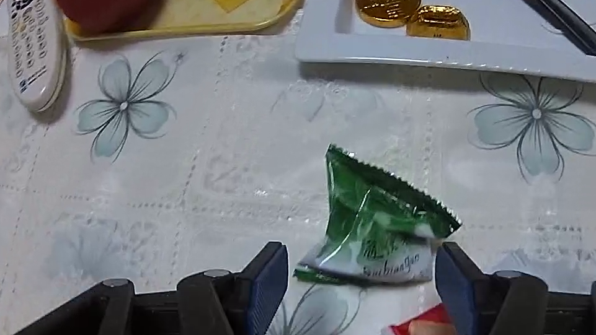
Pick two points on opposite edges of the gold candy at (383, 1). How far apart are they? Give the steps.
Real size ≈ 4.0 cm
Opposite edges: (355, 1), (420, 1)
Size in the image = 420 − 355 = 65 px
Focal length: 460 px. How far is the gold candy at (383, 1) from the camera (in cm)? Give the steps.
Depth = focal length × real size ÷ size in the image = 460 × 4.0 ÷ 65 = 28.3 cm
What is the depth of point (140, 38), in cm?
28.9
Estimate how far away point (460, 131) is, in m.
0.247
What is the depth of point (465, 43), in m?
0.251
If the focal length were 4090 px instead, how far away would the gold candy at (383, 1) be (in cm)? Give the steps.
Depth = focal length × real size ÷ size in the image = 4090 × 4.0 ÷ 65 = 251.7 cm
